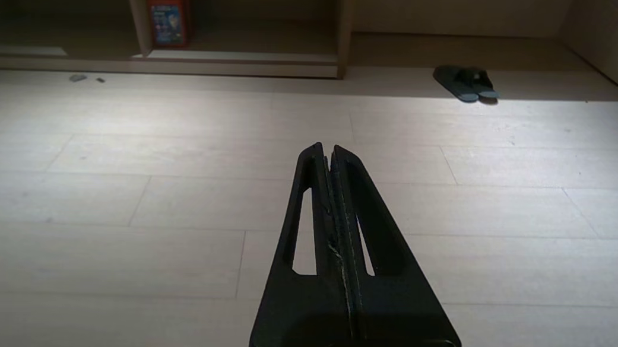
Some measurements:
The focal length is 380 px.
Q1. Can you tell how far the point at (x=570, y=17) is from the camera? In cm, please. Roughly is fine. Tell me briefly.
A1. The camera is 191 centimeters from the point at (x=570, y=17).

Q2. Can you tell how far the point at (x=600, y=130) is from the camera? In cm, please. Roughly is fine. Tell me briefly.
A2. The camera is 138 centimeters from the point at (x=600, y=130).

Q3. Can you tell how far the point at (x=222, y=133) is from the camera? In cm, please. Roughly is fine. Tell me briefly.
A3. The camera is 126 centimeters from the point at (x=222, y=133).

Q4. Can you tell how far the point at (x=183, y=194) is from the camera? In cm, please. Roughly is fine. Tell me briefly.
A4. The camera is 104 centimeters from the point at (x=183, y=194).

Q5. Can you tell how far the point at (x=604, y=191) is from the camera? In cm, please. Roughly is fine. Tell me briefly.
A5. The camera is 113 centimeters from the point at (x=604, y=191).

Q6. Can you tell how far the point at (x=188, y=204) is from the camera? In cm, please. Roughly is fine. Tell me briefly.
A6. The camera is 101 centimeters from the point at (x=188, y=204).

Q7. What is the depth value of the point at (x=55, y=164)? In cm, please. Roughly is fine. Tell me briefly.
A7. Somewhere near 111 centimeters.

